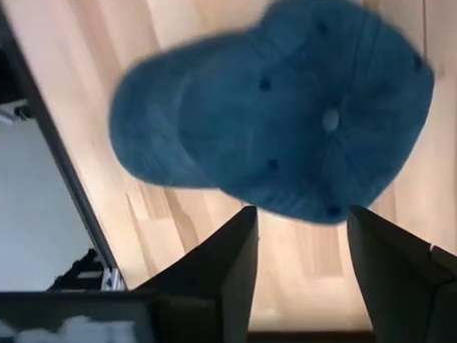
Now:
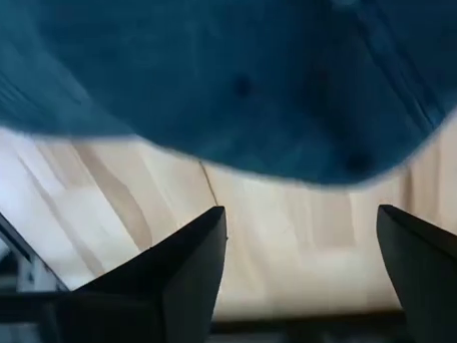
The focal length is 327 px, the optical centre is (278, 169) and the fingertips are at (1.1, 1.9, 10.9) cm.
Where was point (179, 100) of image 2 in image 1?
[241, 171]
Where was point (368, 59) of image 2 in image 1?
[341, 156]
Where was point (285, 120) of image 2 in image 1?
[295, 185]
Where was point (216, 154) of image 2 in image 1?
[256, 200]
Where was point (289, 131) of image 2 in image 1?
[297, 191]
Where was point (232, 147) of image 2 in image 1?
[264, 197]
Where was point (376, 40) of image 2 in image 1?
[345, 147]
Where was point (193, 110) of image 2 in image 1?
[248, 177]
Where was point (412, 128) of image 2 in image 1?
[362, 193]
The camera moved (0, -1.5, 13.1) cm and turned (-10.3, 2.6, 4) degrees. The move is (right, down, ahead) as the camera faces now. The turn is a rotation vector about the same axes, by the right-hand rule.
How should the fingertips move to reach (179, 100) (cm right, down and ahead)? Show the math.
In image 1: (241, 171)
Lens distortion: small
Without the rotation = (241, 171) rotated by (10.3, -2.6, -4) degrees = (223, 115)
Parallax in x = 223 - 179 = 44 px
Pixels from centre = 223 - 278 = -55 px
Depth = (focal length * move right - pixels from centre * move ahead) / parallax = (327 * 0 - (-55) * 13.1) / 44 = (0 - (-720.5)) / 44 = 720.5 / 44 = 16.4 cm
Right of the camera = (x - centre x) * depth / focal length = (179 - 278) * 16.4 / 327 = -5.0 cm
Down from the camera = (y - centre y) * depth / focal length = (100 - 169) * 16.4 / 327 = -3.5 cm
Offset = (right, down, depth) - fingertips = (-5.0, -3.5, 16.4) - (1.1, 1.9, 10.9) = (-6.1, -5.4, 5.5) cm
If I closed now, would that point be between the fingertips? no
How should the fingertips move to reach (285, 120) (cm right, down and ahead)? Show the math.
In image 1: (295, 185)
Lens distortion: small
Without the rotation = (295, 185) rotated by (10.3, -2.6, -4) degrees = (279, 125)
Parallax in x = 279 - 285 = -6 px, too small to triangulate
Depth: about 17.2 cm
Right of the camera = (x - centre x) * depth / focal length = (285 - 278) * 17.2 / 327 = 0.4 cm
Down from the camera = (y - centre y) * depth / focal length = (120 - 169) * 17.2 / 327 = -2.6 cm
Offset = (right, down, depth) - fingertips = (0.4, -2.6, 17.2) - (1.1, 1.9, 10.9) = (-0.7, -4.5, 6.3) cm
If I closed now, would that point be between the fingertips? no
